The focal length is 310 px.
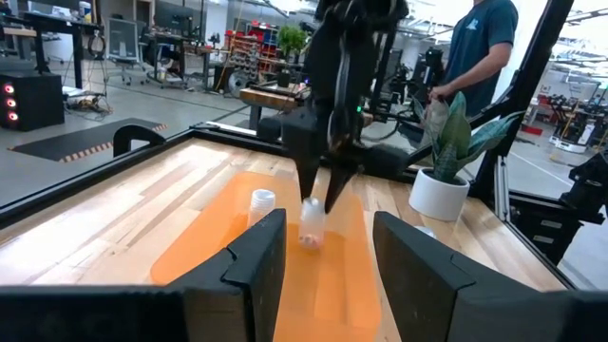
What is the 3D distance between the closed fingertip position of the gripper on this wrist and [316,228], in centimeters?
30.2

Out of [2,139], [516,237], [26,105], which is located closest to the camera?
[516,237]

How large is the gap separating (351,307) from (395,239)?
10.94 inches

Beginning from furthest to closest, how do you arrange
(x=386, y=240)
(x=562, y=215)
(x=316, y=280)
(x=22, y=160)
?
(x=22, y=160) → (x=562, y=215) → (x=316, y=280) → (x=386, y=240)

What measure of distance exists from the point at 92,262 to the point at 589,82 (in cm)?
499.0

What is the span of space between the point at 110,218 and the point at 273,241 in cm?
40.8

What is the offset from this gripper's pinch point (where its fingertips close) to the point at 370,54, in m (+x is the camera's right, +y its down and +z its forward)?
(0.045, -0.122, 0.157)

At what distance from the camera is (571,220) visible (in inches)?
28.69

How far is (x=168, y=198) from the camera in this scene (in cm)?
48.1

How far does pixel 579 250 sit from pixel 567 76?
2.44m

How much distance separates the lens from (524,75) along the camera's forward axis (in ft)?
2.02

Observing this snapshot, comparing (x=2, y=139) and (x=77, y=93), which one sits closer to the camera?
(x=2, y=139)

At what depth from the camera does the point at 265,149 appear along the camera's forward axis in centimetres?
78.3

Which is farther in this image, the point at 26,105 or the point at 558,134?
the point at 558,134

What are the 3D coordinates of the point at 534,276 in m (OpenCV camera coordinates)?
(0.345, 0.156, 0.460)

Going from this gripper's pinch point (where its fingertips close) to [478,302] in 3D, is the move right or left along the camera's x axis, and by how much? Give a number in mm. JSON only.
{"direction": "right", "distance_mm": 19}

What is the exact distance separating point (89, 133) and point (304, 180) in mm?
3290

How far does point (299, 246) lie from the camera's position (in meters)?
0.42

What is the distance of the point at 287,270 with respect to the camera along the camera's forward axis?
0.38 metres

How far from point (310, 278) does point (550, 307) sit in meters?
0.35

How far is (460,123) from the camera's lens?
0.52 m

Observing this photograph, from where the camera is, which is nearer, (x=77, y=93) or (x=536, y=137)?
(x=77, y=93)

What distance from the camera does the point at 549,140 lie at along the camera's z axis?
12.799 feet

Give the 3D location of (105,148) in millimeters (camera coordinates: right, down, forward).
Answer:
(-1750, -217, 2662)

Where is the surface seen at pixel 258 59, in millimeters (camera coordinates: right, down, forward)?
(-606, -1453, 3907)

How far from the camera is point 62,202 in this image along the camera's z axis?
414 millimetres

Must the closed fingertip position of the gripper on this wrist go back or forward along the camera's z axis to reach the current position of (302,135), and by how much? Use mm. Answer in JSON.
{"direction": "forward", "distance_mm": 203}
